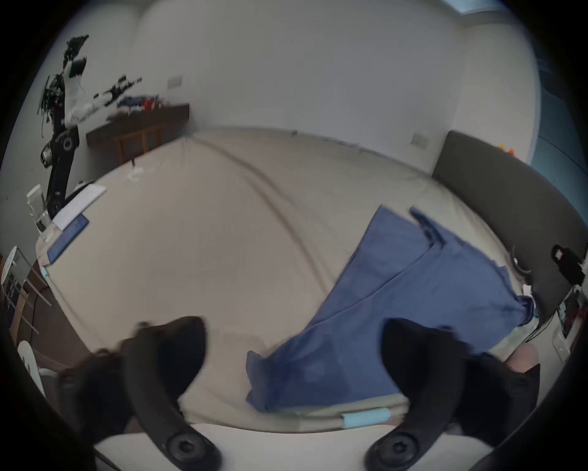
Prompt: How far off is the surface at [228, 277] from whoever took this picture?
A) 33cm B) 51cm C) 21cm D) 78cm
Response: C) 21cm

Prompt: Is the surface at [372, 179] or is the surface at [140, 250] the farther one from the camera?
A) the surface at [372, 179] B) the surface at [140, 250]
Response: A) the surface at [372, 179]

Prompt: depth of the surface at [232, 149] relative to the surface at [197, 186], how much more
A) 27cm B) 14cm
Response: A) 27cm

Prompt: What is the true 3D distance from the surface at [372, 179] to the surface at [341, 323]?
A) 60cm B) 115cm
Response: A) 60cm

